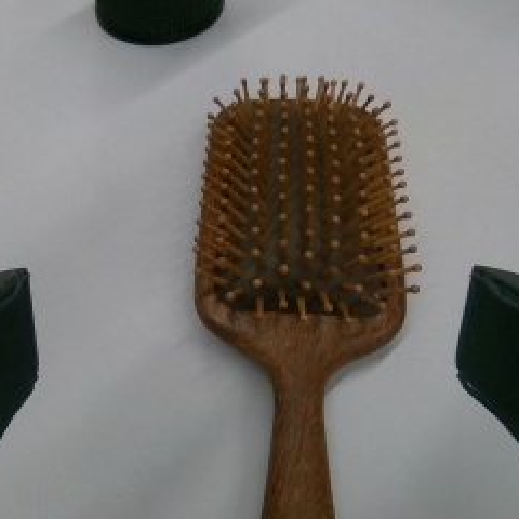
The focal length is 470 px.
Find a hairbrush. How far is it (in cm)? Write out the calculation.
Location: (301, 288)
Edges: (195, 297), (405, 297)
Size in pixels = 405 − 195 = 210 px
Real size ≈ 8.1 cm
Distance = focal length × real size / size in pixels = 470 × 8.1 / 210 = 18.1 cm
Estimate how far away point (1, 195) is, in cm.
23.4
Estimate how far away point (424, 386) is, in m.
0.177
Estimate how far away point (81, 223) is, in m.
0.223
